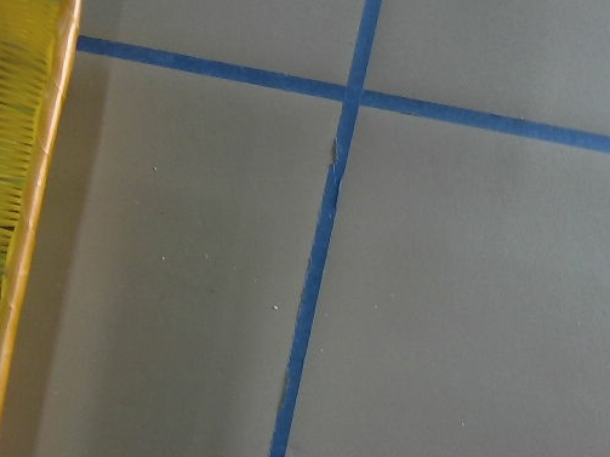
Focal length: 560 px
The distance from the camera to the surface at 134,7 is 351 millimeters.
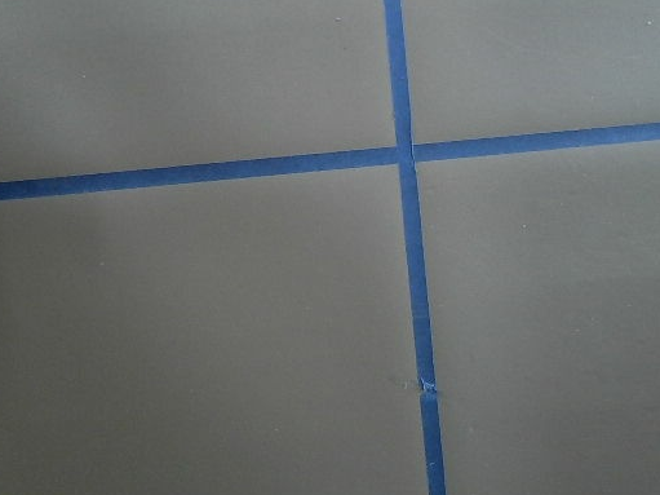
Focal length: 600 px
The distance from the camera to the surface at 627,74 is 334 millimeters.
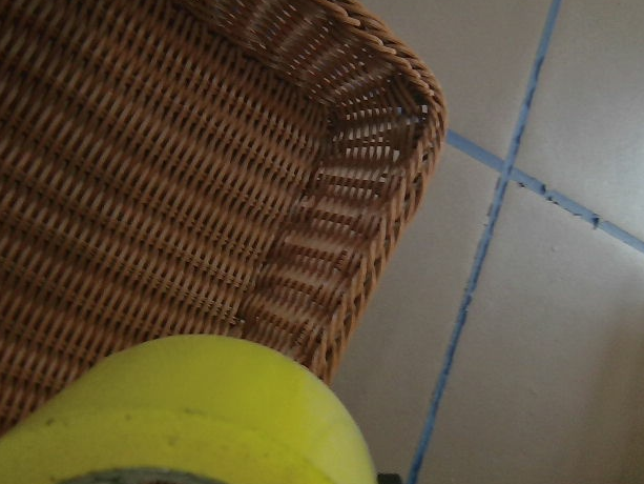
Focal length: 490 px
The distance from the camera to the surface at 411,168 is 266 millimeters.
